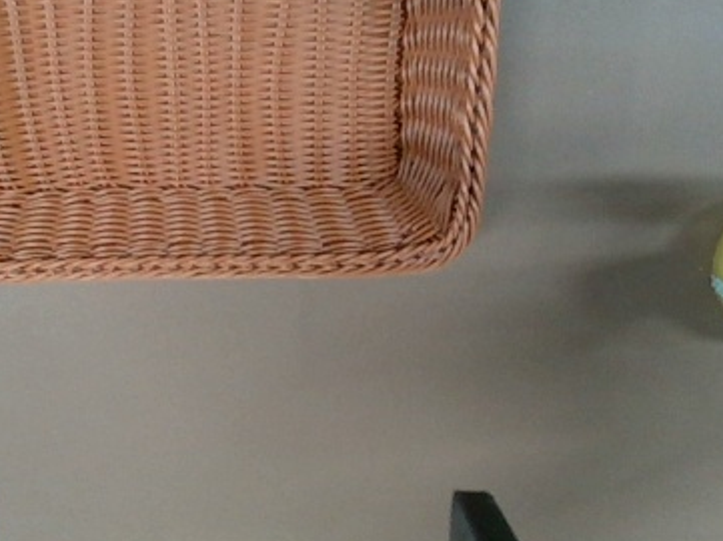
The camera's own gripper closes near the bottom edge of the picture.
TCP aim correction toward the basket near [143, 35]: 65 mm left, then 154 mm up
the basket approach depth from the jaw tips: 298 mm
